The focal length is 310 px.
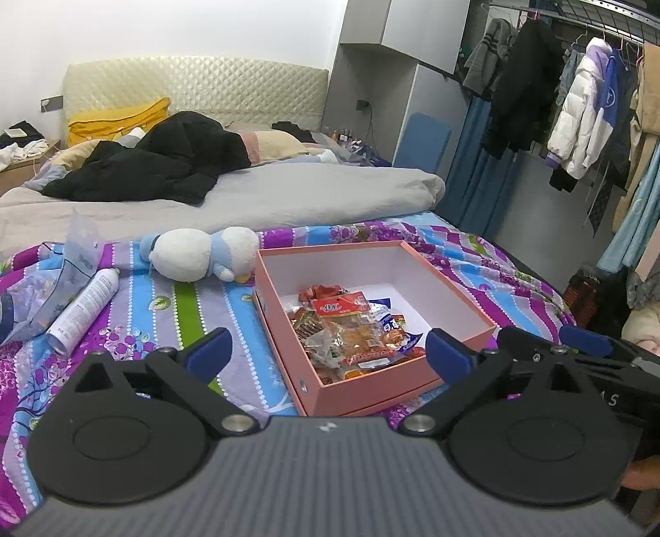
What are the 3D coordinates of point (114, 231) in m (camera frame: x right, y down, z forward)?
(-0.517, -0.069, 0.612)

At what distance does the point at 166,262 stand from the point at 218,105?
1.588m

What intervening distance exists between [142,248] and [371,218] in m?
0.719

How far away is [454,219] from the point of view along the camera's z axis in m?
2.705

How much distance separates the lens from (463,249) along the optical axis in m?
0.954

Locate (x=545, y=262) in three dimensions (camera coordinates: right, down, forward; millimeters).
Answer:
(1774, 19, 2103)

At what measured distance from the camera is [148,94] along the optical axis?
144.7 cm

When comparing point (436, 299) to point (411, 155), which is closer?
point (436, 299)

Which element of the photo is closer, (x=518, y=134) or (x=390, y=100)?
(x=518, y=134)

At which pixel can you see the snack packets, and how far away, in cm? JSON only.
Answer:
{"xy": [351, 330], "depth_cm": 53.1}

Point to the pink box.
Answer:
(285, 305)

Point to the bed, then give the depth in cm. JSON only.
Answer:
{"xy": [164, 305], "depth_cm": 53.7}

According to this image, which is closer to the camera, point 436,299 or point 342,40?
point 436,299

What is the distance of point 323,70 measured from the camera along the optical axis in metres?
1.950

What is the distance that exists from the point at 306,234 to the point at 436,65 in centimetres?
191.2

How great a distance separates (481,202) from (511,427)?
2738mm

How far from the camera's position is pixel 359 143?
7.588ft

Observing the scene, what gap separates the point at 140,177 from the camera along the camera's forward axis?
73.5 centimetres

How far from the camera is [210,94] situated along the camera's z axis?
165.7cm

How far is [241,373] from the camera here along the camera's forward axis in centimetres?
45.8
